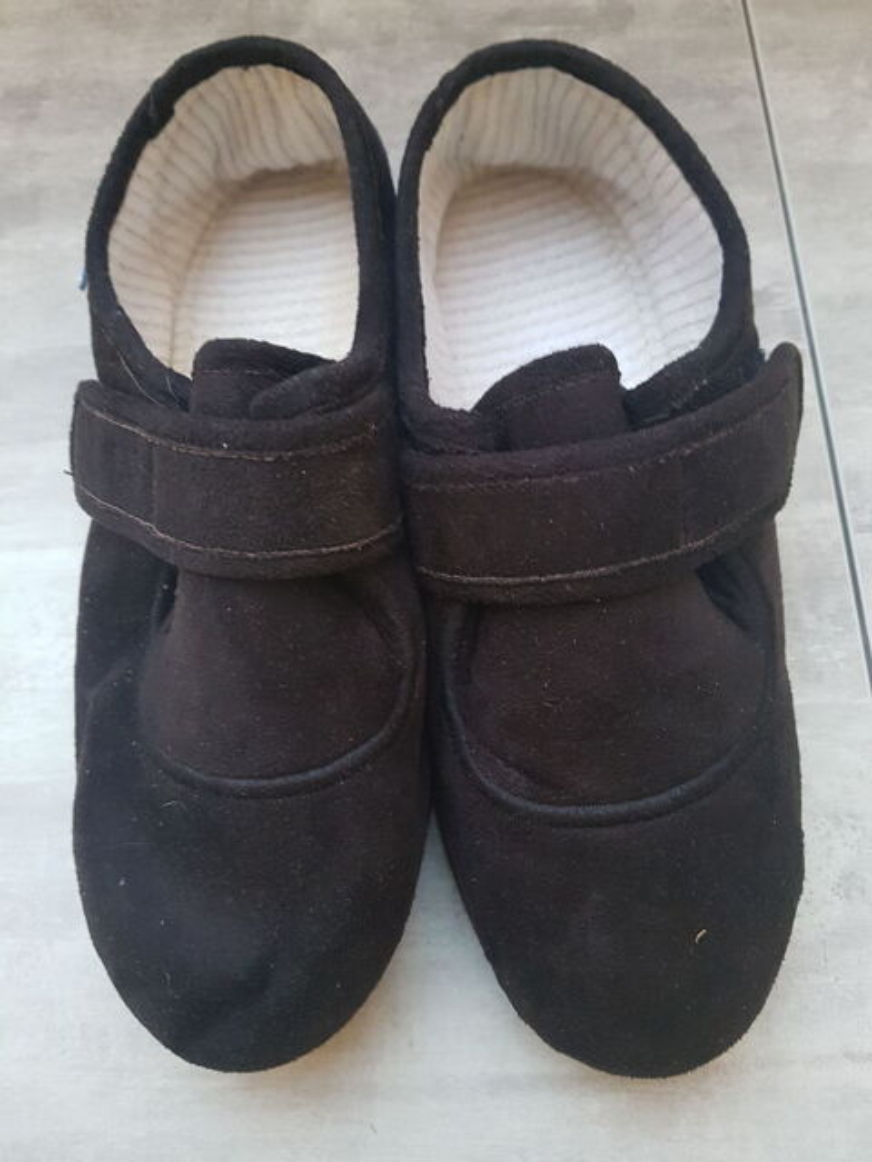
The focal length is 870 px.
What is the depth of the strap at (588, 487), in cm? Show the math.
Edges: (415, 552), (798, 442)
Actual size ~ 10.0 cm
Apparent size = sqrt((798 - 415)**2 + (552 - 442)**2) = 398 px
Depth = focal length * actual size / apparent size = 870 * 10.0 / 398 = 21.9 cm
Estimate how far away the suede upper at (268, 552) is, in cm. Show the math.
Edges: (248, 38), (248, 1071)
Actual size ~ 27.2 cm
Apparent size = 1071 - 38 = 1033 px
Depth = focal length * actual size / apparent size = 870 * 27.2 / 1033 = 22.9 cm
